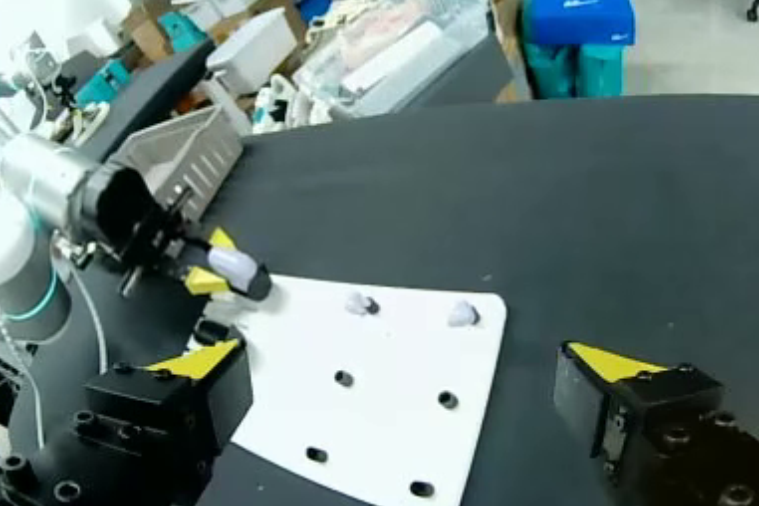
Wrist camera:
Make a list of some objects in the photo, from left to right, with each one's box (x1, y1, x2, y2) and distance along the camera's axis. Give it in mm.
1. white plastic basket: [114, 108, 243, 221]; 507 mm
2. teal bin: [578, 44, 624, 98]; 1145 mm

